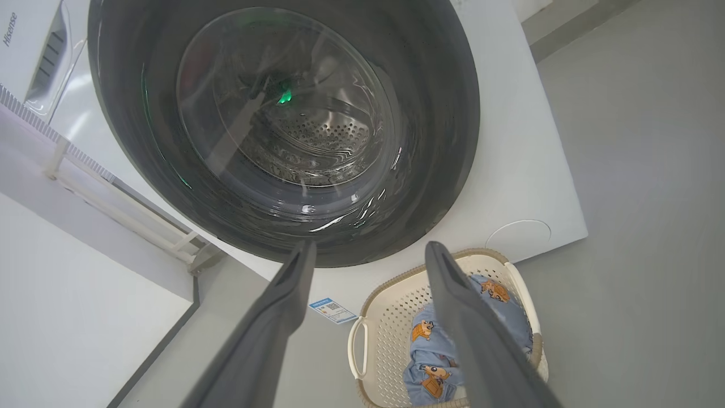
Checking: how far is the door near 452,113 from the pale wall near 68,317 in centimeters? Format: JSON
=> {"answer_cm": 199.5}
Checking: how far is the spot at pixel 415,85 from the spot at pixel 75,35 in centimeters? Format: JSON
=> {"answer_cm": 42.7}
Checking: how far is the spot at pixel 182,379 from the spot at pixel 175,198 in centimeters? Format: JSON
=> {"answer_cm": 112.6}
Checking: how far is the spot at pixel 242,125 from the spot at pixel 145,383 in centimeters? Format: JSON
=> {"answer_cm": 174.6}
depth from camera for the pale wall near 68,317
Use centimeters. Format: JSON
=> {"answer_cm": 134.6}
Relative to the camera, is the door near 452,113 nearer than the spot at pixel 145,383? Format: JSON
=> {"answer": true}
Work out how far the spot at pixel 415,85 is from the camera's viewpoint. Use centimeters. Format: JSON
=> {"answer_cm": 30.1}
